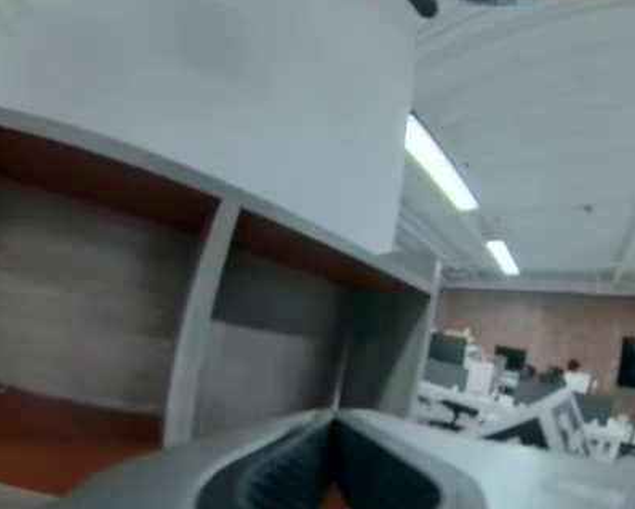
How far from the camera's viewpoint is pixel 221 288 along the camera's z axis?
26.4 cm

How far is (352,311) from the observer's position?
36.5 cm

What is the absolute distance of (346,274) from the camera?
0.279m

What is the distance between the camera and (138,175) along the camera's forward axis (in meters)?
0.125

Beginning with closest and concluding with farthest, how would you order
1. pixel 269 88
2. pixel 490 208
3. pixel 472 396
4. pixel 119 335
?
pixel 119 335 < pixel 269 88 < pixel 472 396 < pixel 490 208

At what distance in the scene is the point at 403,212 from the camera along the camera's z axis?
2936 mm

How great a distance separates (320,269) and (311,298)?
0.061 m

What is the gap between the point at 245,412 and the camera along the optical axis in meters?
0.262

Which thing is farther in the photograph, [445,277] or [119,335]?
[445,277]

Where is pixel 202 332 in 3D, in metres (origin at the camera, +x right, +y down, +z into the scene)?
(-0.068, 0.043, 0.128)

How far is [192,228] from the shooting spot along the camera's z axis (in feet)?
0.718

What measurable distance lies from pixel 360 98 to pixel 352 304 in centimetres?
39.4

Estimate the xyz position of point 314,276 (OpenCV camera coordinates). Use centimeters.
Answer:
(-0.5, 3.0, 33.8)

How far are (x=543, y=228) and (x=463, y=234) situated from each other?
3.658 feet

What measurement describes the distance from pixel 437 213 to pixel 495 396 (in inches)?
88.82

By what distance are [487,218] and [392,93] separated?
2.923 metres

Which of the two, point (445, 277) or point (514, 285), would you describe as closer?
point (514, 285)

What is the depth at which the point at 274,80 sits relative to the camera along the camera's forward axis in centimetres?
32.7

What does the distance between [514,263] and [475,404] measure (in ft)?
7.657

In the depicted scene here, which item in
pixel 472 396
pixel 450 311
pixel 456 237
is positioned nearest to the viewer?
pixel 472 396

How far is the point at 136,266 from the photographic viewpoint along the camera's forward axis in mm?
211

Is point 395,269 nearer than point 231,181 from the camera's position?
Yes

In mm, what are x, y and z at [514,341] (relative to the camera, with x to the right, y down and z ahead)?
(3602, 1482, 3420)
